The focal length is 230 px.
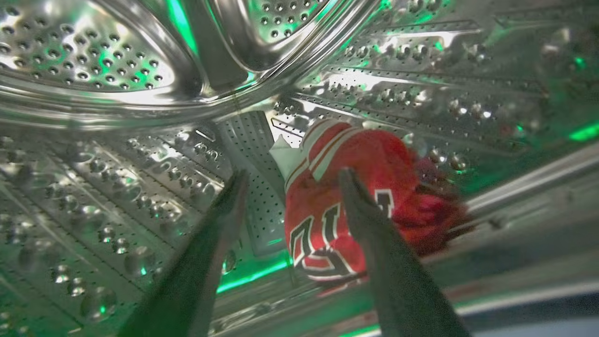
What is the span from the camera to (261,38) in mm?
293

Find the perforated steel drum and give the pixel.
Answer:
(117, 70)

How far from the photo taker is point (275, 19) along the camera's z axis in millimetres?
285

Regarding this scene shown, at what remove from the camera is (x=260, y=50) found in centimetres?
30.0

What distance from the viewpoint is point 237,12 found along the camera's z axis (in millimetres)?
260

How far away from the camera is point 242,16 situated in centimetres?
26.7

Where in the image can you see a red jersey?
[328,201]

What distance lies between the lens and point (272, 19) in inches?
11.14
